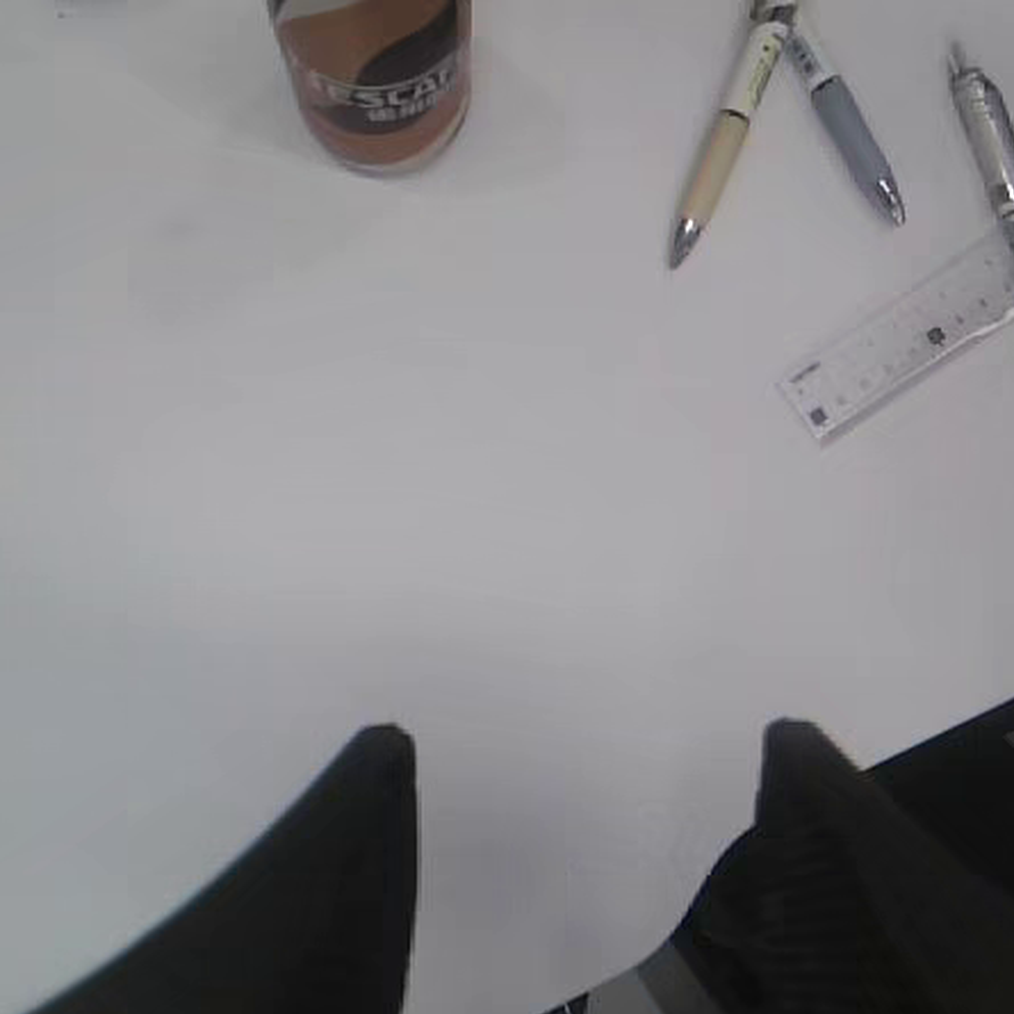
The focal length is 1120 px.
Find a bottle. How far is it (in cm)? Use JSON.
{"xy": [379, 67], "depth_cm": 31.3}
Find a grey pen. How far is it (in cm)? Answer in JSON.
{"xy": [978, 96], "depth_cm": 40.1}
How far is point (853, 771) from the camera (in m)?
0.106
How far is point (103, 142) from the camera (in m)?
0.381
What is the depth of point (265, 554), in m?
0.374
